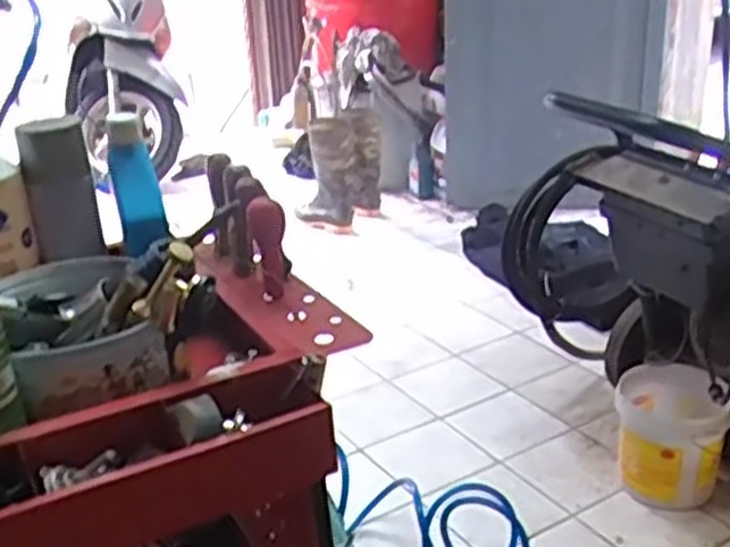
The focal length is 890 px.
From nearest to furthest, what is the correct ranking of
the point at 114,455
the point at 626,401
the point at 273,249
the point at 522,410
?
1. the point at 114,455
2. the point at 273,249
3. the point at 626,401
4. the point at 522,410

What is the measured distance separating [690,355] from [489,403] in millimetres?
501

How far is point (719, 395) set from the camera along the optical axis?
159.1cm

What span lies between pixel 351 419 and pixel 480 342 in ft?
1.932

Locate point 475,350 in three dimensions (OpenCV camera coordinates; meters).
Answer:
(0.295, 0.205, 2.385)

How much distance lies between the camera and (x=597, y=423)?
1967mm

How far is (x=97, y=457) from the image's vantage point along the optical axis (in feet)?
2.100

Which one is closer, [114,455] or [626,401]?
[114,455]

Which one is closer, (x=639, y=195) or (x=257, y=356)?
(x=257, y=356)

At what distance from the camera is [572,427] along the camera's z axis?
200.5 centimetres

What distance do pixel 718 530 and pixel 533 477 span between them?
13.86 inches

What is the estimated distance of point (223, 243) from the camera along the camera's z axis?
911mm

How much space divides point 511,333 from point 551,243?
23.06 inches

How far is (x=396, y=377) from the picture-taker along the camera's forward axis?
219.5cm

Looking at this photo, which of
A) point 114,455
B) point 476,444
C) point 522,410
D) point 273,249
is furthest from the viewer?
point 522,410

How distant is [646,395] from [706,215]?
17.93 inches

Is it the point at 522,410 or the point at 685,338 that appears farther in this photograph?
the point at 522,410

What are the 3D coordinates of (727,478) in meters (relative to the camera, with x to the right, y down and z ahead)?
(0.714, 0.404, 1.744)

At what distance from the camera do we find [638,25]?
8.510 ft

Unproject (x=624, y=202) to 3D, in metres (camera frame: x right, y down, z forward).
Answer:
(0.457, -0.125, 1.560)

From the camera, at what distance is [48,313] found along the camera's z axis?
0.761m

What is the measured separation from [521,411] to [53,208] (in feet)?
4.705

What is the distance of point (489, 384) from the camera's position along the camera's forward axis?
2188 millimetres
